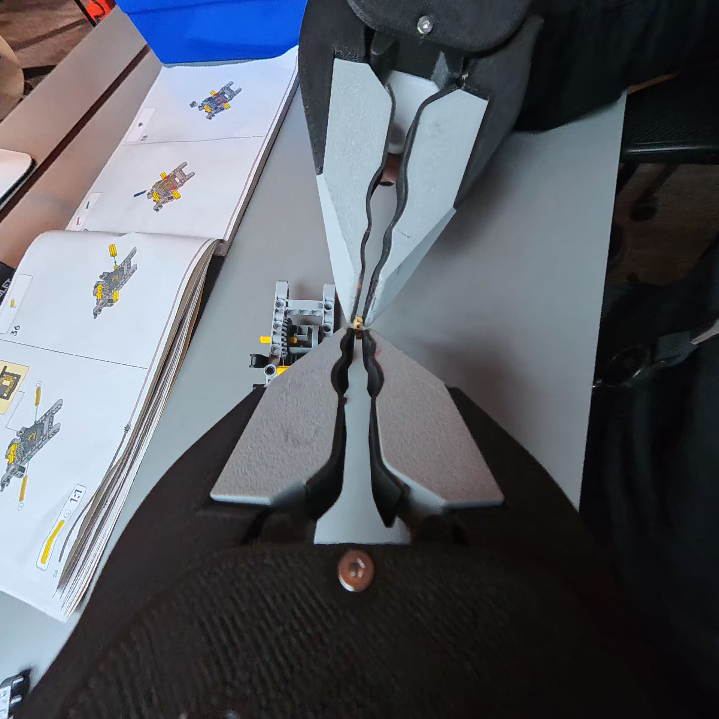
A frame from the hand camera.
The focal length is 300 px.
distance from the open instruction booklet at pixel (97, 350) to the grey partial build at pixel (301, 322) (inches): 6.5
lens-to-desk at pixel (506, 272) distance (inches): 7.9
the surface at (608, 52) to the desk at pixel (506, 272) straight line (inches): 6.6
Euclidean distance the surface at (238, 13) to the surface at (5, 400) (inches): 17.1
